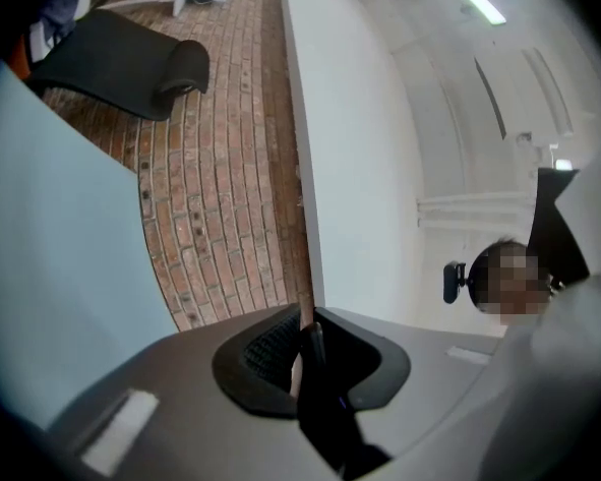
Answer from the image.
Q: how far away is the point at x=311, y=281 from the camera in this shot
Tell me briefly.
A: Looks like 848 millimeters.
Q: Distance of the point at x=241, y=177 from the lens? Tell me briefly.
A: Estimated at 584 millimeters.
Q: Please tell me the depth of the point at x=209, y=116 as seen from the camera. Answer in a sentence.
A: I'd estimate 465 millimeters.
Q: does the camera sit more than 2000 millimeters from the point at x=443, y=208
Yes or no?
A: no
Q: Which is the more faraway one, the point at x=182, y=320 or the point at x=246, y=335? Answer in a sentence.
A: The point at x=182, y=320 lies farther out.
